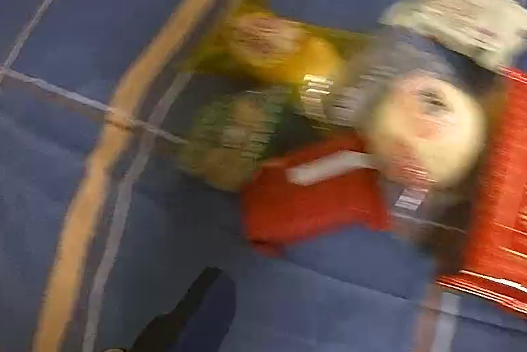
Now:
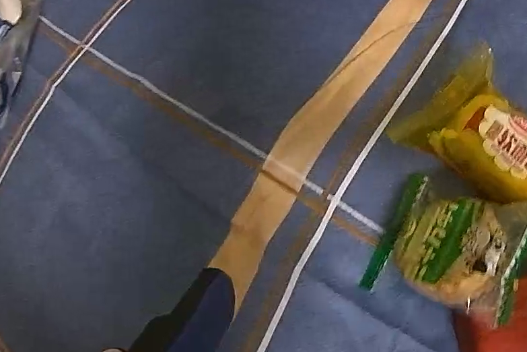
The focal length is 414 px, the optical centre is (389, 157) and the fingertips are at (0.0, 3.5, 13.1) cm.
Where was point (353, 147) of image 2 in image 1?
[168, 85]
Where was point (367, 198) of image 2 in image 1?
[178, 122]
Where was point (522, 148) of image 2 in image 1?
[256, 39]
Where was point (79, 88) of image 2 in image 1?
[0, 100]
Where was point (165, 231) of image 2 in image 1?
[49, 184]
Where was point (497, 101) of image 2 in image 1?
[259, 14]
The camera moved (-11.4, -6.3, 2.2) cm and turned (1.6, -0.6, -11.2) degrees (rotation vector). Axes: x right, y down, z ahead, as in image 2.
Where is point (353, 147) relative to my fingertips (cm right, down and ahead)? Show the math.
Same point in image 1: (168, 85)
Lens distortion: too large to triangulate
Depth ≈ 22.7 cm
Right of the camera = (x - centre x) · depth / focal length = (353 - 389) · 22.7 / 414 = -2.0 cm
Down from the camera = (y - centre y) · depth / focal length = (147 - 157) · 22.7 / 414 = -0.5 cm
From the fingertips = (right, down, depth) - fingertips = (-2.0, -0.5, 22.7) - (0.0, 3.5, 13.1) = (-2.0, -4.0, 9.6) cm
Is that point where the fingertips would close? no
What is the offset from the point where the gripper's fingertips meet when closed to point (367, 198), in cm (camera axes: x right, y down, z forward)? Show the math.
Same point in image 1: (178, 122)
Lens distortion: too large to triangulate
Depth ≈ 21.6 cm
Right of the camera = (x - centre x) · depth / focal length = (367 - 389) · 21.6 / 414 = -1.1 cm
Down from the camera = (y - centre y) · depth / focal length = (198 - 157) · 21.6 / 414 = 2.1 cm
From the fingertips = (right, down, depth) - fingertips = (-1.1, 2.1, 21.6) - (0.0, 3.5, 13.1) = (-1.1, -1.4, 8.5) cm
Is that point where the fingertips would close? no
